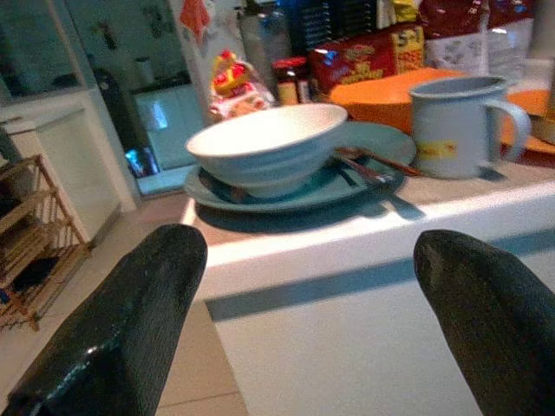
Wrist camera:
Query: How far off is point (267, 263) from whoever took this picture?
1. 16 in
2. 11 in
Result: 2. 11 in
Query: How far off is point (243, 345) from whoever took this picture?
1. 27 in
2. 6 in
3. 3 in
4. 13 in
Result: 4. 13 in
Query: How far off is point (284, 128) from whoever took this picture?
1. 34 in
2. 16 in
Result: 2. 16 in
Query: How far off is point (293, 331) from whoever took this picture?
1. 22 in
2. 8 in
3. 36 in
4. 13 in
Result: 4. 13 in
Query: How far off is point (262, 353) from whoever took this picture?
1. 3 in
2. 13 in
3. 6 in
Result: 2. 13 in
Query: How far off is point (421, 103) from whoever took this picture?
1. 40 in
2. 72 in
3. 22 in
4. 12 in
Result: 4. 12 in
Query: I'd like the distance from the camera to point (538, 38).
1. 22 in
2. 35 in
Result: 1. 22 in
